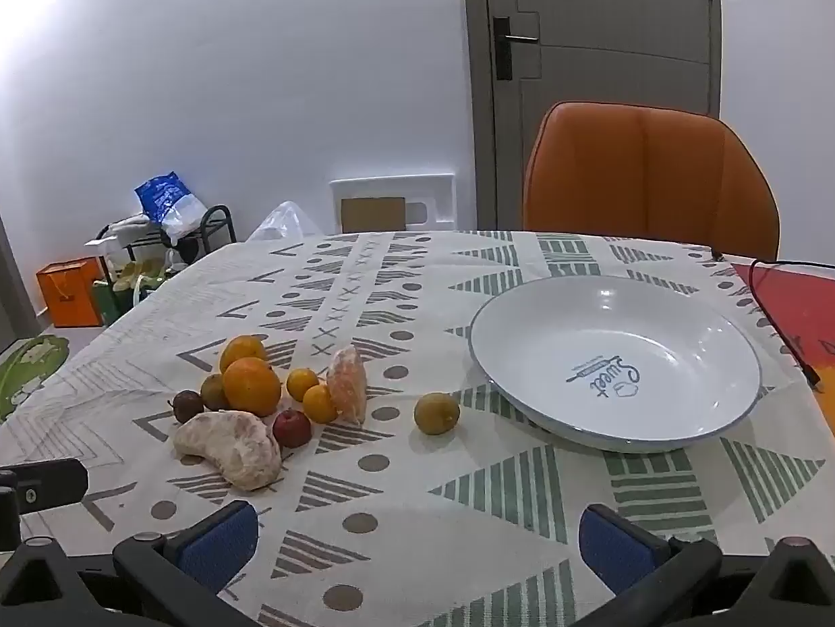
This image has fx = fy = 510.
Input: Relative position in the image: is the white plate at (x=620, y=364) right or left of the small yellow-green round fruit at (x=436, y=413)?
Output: Right
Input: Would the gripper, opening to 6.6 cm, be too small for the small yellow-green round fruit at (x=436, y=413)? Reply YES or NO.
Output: NO
